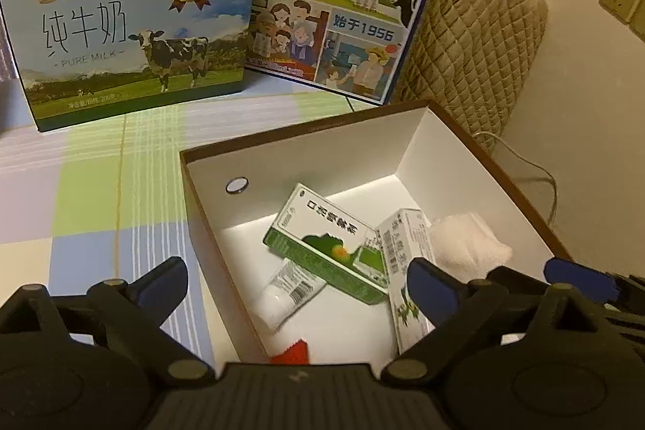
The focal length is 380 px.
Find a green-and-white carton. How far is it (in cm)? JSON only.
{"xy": [329, 243], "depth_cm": 30.7}
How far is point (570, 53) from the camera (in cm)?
62.2
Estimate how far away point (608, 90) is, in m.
0.555
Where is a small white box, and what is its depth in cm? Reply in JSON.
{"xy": [404, 234], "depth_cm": 29.1}
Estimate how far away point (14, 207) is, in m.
0.311
